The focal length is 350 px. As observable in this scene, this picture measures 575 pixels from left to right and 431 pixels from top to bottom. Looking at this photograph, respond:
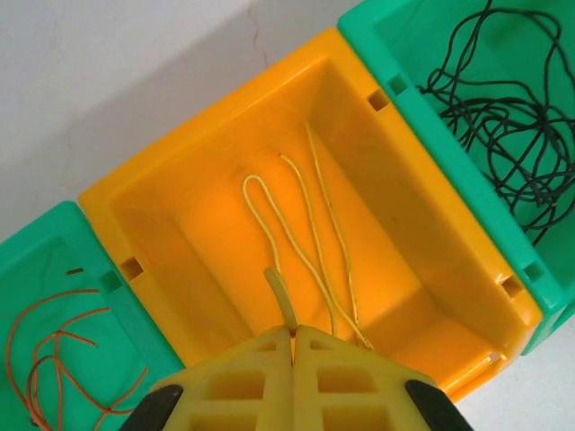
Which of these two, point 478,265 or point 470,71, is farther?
point 470,71

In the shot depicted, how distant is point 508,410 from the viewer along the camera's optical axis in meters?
0.21

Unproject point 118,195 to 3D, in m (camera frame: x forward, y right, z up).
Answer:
(0.130, -0.063, 0.007)

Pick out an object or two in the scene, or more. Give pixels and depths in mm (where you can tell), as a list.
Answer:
- orange bin [153, 224]: 160 mm
- yellow stub [280, 292]

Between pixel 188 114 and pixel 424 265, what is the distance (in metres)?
0.16

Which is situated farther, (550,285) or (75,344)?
(75,344)

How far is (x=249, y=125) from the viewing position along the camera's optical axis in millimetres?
148

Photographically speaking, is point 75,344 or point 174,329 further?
point 75,344

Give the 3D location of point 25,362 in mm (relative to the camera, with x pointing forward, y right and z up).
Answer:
(194, -145, -82)

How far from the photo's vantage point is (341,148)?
0.19 meters

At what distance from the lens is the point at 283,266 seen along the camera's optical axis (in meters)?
0.21

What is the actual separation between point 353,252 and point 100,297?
0.15m

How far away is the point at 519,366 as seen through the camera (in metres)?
0.21

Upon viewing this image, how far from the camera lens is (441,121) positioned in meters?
0.14

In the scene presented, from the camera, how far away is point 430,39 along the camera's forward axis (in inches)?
6.74

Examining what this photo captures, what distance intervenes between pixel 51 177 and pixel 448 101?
23.2 cm

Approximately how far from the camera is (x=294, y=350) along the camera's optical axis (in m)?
0.08

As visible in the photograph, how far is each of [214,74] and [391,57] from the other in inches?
4.58
